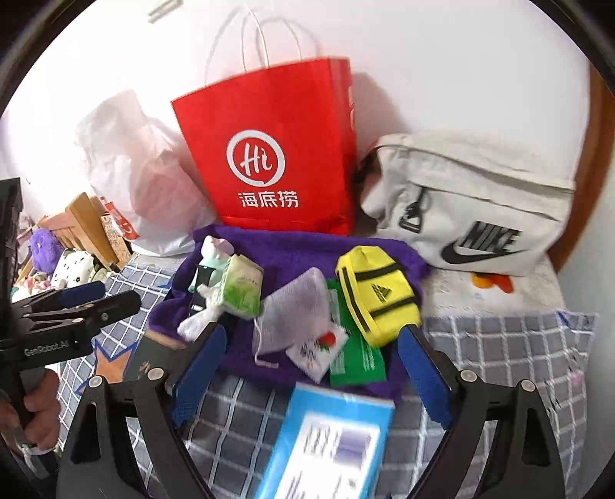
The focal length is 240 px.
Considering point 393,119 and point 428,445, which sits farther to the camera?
point 393,119

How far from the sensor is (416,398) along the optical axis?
206mm

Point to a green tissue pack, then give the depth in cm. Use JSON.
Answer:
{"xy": [241, 288], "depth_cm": 28.7}

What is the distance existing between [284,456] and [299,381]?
3.15 inches

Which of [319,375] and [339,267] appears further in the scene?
[339,267]

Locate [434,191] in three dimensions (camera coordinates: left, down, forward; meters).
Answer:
(-0.150, -0.086, 0.254)

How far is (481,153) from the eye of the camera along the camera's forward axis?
0.221 metres

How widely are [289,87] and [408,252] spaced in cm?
24.9

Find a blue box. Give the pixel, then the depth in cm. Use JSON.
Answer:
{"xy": [330, 441], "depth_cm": 14.9}

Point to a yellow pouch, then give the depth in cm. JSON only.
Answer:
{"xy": [379, 295], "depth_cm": 24.0}

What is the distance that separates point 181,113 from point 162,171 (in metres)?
0.115

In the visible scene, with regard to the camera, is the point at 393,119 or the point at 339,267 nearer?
the point at 339,267

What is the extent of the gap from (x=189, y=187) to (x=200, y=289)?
0.664ft

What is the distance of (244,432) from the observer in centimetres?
20.4

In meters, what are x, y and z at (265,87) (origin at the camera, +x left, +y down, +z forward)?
(0.053, -0.195, 0.209)

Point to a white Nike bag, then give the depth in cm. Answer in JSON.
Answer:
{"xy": [472, 207], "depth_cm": 23.8}

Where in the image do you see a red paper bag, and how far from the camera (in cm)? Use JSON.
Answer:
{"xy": [277, 153], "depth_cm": 27.1}

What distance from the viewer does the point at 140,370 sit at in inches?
7.78

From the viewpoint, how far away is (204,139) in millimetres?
274

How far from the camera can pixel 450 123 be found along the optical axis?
28.0 cm

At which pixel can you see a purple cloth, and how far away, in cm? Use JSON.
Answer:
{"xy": [291, 250], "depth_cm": 36.5}

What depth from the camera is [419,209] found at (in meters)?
0.278

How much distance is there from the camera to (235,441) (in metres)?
0.196
